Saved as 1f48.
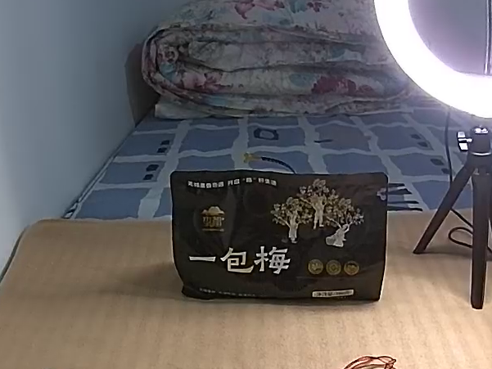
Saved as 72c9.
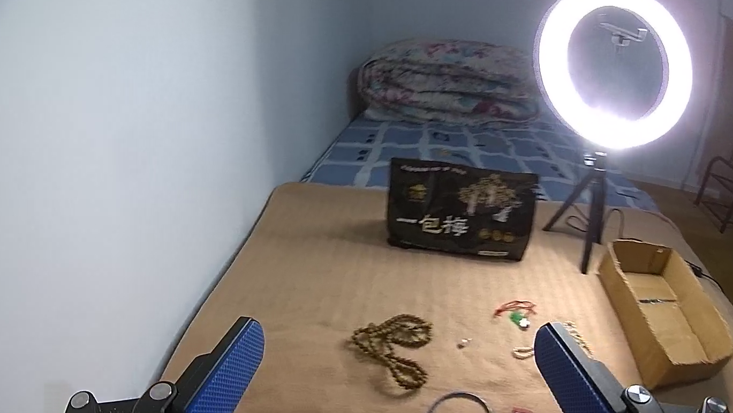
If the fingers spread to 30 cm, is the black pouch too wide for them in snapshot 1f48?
No.
